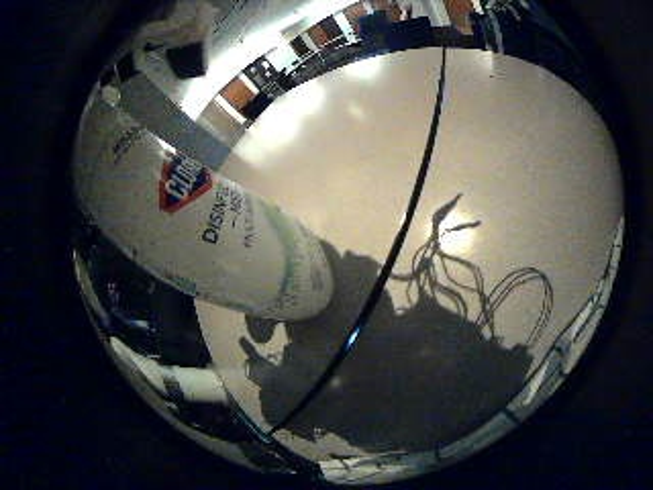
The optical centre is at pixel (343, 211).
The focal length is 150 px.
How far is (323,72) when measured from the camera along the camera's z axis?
292.0 cm

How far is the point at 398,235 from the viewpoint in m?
0.11

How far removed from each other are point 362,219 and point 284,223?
6.4cm

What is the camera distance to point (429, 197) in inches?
4.39

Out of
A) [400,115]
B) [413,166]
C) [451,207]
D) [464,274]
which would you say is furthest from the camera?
[400,115]

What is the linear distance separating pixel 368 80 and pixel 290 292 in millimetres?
379

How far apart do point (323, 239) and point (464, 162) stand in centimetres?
14.2

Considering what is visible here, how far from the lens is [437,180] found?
11.4cm

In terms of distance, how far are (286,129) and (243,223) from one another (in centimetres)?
33.5

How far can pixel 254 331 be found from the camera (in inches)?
4.46

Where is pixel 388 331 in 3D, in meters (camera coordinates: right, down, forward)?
(0.028, 0.084, 0.080)

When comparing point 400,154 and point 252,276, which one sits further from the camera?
point 400,154

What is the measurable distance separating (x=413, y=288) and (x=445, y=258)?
30mm

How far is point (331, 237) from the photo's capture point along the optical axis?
0.13 metres

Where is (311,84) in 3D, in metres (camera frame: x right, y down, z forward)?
(-0.140, -0.471, 0.500)

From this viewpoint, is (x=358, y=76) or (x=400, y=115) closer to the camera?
(x=400, y=115)

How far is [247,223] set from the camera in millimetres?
63

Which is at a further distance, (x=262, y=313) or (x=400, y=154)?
(x=400, y=154)

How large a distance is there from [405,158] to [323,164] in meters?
0.10

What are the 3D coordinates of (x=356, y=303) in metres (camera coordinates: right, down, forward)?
(0.007, 0.069, 0.095)

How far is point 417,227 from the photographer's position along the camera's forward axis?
0.10 m

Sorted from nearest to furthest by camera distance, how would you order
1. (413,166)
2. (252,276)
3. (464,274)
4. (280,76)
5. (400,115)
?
1. (252,276)
2. (464,274)
3. (413,166)
4. (400,115)
5. (280,76)

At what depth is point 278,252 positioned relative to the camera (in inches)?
2.78
